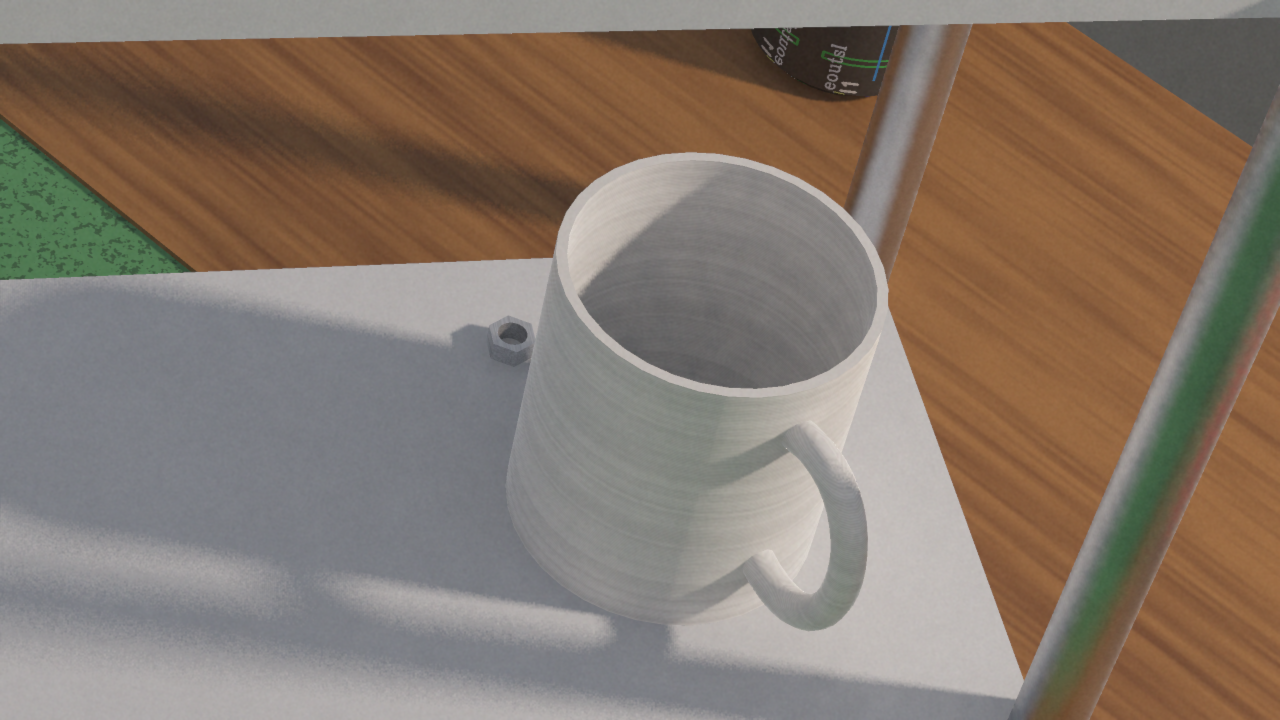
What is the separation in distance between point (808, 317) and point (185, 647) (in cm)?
19.6

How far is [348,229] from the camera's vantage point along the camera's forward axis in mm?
988

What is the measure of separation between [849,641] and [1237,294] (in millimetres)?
195

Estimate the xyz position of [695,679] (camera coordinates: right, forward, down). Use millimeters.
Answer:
(15, 876, 88)

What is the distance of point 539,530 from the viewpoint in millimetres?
886

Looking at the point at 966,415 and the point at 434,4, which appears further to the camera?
the point at 966,415

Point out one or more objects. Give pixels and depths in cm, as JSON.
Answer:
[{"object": "nut", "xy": [512, 332], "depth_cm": 94.8}]

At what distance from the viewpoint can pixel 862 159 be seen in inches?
38.29

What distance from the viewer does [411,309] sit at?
95.1cm

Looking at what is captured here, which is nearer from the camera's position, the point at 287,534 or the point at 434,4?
the point at 434,4

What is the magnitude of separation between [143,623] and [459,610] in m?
0.086

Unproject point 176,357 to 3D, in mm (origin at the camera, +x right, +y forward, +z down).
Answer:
(-134, 923, -1)

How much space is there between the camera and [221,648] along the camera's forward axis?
0.855 meters

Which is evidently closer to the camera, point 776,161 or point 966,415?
point 966,415

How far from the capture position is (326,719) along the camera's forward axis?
0.846 m

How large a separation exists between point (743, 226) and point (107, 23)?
30.7 cm

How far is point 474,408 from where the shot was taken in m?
0.929

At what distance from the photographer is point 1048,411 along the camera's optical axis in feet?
3.235
